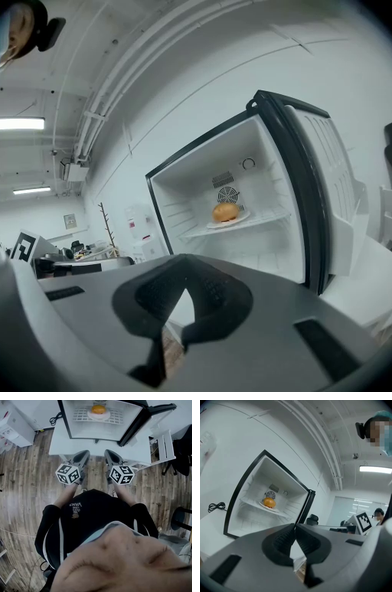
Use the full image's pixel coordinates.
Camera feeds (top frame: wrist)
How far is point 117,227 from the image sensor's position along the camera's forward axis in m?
1.917

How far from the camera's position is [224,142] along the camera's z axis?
0.293 metres

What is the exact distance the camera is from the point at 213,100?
2.947 feet

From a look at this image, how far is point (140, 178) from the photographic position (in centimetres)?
145.9

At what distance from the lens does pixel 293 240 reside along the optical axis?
256 mm

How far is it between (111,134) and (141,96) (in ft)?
3.279

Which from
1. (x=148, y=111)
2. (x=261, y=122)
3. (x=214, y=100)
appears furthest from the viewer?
(x=148, y=111)

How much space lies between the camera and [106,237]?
2.267m

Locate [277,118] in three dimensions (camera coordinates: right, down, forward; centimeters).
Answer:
(15.4, -14.3, 17.0)

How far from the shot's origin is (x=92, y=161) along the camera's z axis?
2367 mm

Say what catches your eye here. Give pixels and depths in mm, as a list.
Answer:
- bun [225, 211]: 371 mm

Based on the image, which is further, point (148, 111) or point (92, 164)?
point (92, 164)

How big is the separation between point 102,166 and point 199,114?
232.4 cm

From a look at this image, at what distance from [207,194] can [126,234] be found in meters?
1.920

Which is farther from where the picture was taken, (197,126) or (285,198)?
(197,126)

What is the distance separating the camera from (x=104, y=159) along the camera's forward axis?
1.998 m

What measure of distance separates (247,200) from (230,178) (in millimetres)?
112

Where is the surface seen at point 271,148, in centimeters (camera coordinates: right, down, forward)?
(16.2, -10.1, 21.4)
